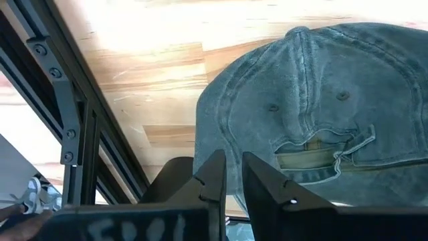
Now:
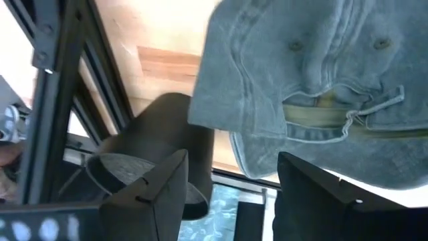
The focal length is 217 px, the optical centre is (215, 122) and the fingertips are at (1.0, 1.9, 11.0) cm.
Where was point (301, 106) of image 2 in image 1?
[293, 152]
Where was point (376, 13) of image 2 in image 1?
[328, 76]
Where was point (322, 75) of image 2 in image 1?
[302, 128]
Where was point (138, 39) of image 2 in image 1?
[143, 120]
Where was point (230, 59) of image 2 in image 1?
[219, 133]
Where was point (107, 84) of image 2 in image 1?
[120, 158]
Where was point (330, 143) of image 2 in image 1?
[328, 181]
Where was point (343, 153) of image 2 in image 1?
[344, 186]
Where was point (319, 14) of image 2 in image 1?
[283, 87]
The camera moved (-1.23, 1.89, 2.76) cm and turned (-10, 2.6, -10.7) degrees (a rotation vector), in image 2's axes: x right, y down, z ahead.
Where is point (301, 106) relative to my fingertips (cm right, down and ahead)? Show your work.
Same point in image 1: (293, 152)
Lens distortion: small
Without the rotation = (293, 152) rotated by (10, -2.6, 10.7) degrees = (278, 127)
Parallax in x = 278 − 301 = -23 px
Pixels from centre = 278 − 215 = 63 px
Depth = (focal length × move right − pixels from centre × move ahead) / parallax = (217 × (-1.23) − 63 × 2.76) / (-23) = (-266.91 − 173.88) / (-23) = -440.79 / (-23) = 19.2 cm
Right of the camera = (x − centre x) × depth / focal length = (301 − 215) × 19.2 / 217 = 7.6 cm
Down from the camera = (y − centre y) × depth / focal length = (106 − 122) × 19.2 / 217 = -1.4 cm
From the fingertips = (right, down, depth) − fingertips = (7.6, -1.4, 19.2) − (1.0, 1.9, 11.0) = (6.6, -3.3, 8.2) cm
Between the fingers? no
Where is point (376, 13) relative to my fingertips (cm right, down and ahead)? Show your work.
Same point in image 1: (328, 76)
Lens distortion: small
Without the rotation = (328, 76) rotated by (10, -2.6, 10.7) degrees = (331, 58)
Parallax in x = 331 − 376 = -45 px
Pixels from centre = 331 − 215 = 116 px
Depth = (focal length × move right − pixels from centre × move ahead) / parallax = (217 × (-1.23) − 116 × 2.76) / (-45) = (-266.91 − 320.16) / (-45) = -587.07 / (-45) = 13.0 cm
Right of the camera ≈ 9.8 cm
Down from the camera ≈ -6.6 cm
From the fingertips = (right, down, depth) − fingertips = (9.8, -6.6, 13.0) − (1.0, 1.9, 11.0) = (8.8, -8.5, 2.0) cm
Between the fingers? no
